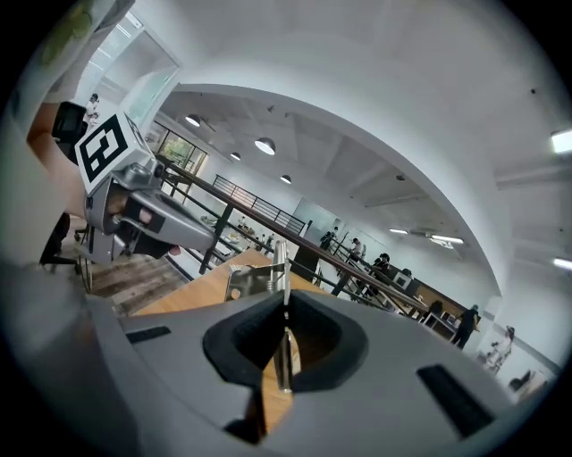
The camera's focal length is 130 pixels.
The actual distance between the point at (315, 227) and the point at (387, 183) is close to 12.3 feet.
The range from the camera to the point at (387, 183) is 11.4 feet.
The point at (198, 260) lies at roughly 4.2 feet from the camera.
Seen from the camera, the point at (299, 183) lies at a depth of 19.7 feet.
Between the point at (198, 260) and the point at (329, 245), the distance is 18.6 feet.
